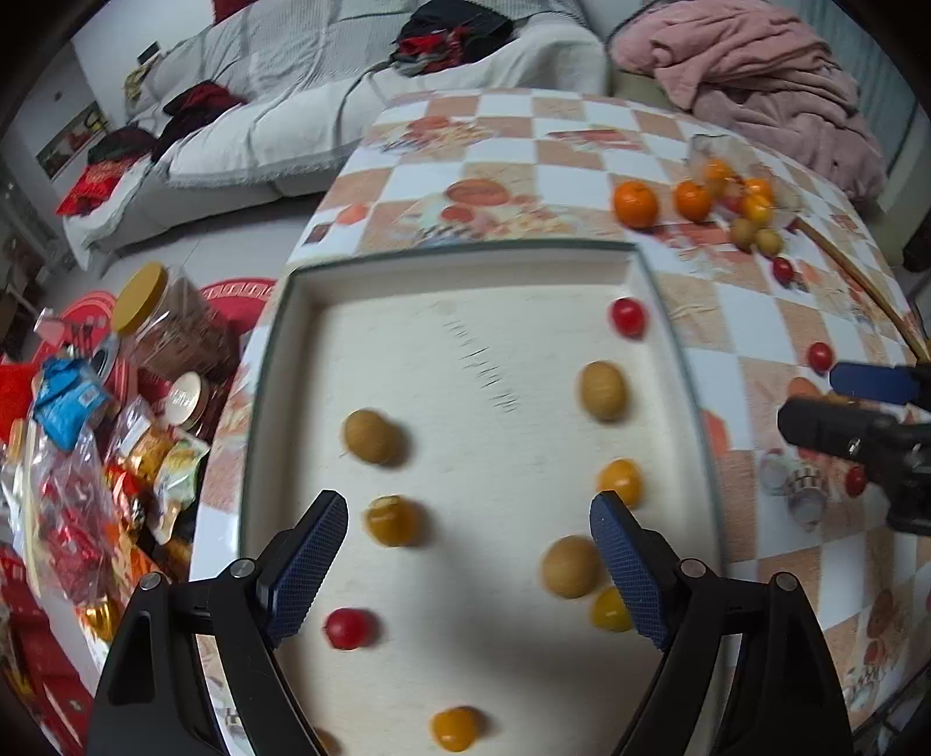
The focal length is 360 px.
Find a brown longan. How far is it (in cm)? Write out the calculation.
Location: (603, 391)
Edges: (603, 361), (603, 423)
Size in the image = 423 - 361 = 62 px
Real size: about 2.9 cm
Distance = focal length * real size / size in the image = 360 * 2.9 / 62 = 16.8 cm
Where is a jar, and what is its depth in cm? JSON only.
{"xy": [170, 326], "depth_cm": 31.8}
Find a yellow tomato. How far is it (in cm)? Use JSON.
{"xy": [390, 520], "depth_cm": 14.1}
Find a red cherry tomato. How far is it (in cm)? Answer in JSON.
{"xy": [627, 316], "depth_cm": 17.9}
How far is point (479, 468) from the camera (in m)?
0.17
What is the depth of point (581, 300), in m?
0.20
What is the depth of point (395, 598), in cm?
14.3
